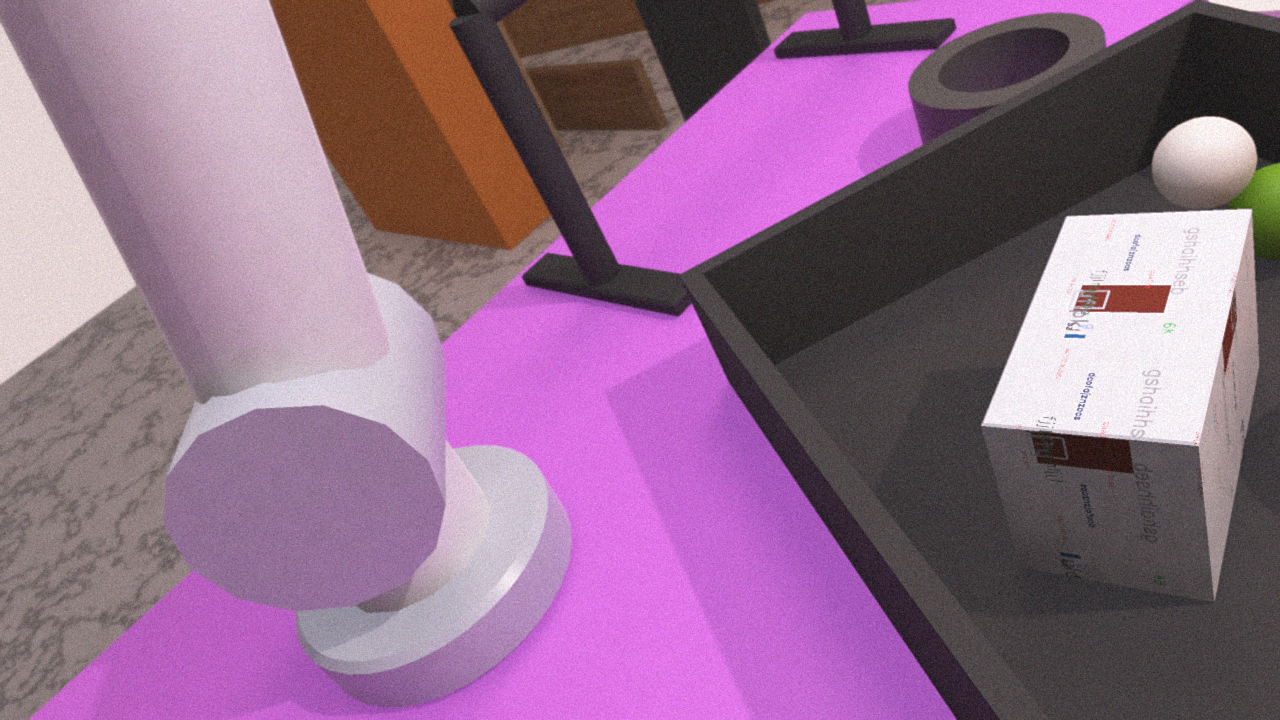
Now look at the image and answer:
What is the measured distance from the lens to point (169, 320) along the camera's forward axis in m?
0.355

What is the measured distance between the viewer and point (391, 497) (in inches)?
15.07

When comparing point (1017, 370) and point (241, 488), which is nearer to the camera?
point (1017, 370)

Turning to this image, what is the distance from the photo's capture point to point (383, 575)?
1.325 ft

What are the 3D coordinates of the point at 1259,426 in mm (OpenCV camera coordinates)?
(239, 26, 370)

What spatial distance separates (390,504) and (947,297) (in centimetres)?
30.2

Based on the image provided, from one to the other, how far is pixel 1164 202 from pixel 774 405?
262mm

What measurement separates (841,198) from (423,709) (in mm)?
315

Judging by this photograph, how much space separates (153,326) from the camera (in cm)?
374.1

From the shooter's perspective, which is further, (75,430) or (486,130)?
(75,430)

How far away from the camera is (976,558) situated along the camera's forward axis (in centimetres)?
37.6

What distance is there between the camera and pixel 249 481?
367 millimetres

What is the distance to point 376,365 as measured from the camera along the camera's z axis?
39.4 centimetres

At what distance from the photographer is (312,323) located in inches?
14.31

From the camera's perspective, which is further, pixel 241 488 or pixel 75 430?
pixel 75 430

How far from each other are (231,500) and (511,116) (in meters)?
0.296

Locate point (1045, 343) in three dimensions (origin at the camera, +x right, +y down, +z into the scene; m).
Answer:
(0.143, -0.006, 0.338)
